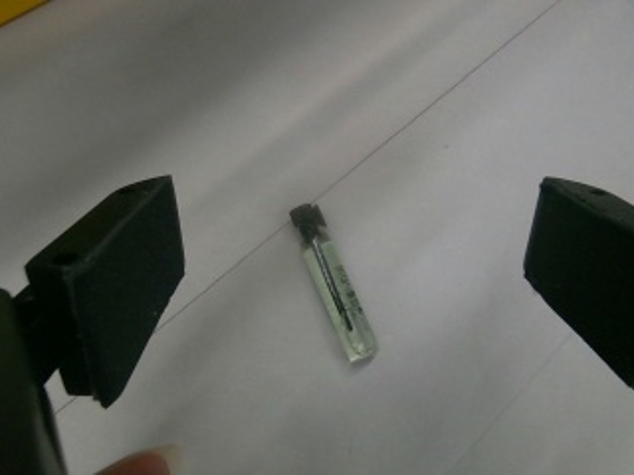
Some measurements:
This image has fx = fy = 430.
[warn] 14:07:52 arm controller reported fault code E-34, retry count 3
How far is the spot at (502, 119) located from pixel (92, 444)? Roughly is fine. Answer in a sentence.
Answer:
The direct distance between the spot at (502, 119) and pixel (92, 444) works out to 175 millimeters.
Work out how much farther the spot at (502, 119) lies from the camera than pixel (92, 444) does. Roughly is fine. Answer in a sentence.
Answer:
The depth of the spot at (502, 119) exceeds that of pixel (92, 444) by 37 millimeters.
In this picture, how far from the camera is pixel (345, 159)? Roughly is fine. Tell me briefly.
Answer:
The depth of pixel (345, 159) is 152 millimeters.
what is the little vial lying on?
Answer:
a white surface with thin lines across it
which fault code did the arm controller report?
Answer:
E-34
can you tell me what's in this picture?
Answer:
a small clear vial with a dark cap lies on a creased white surface between two black gripper jaws, with a fingertip at the bottom edge and a bit of yellow in the top left corner.
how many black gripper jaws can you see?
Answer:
two
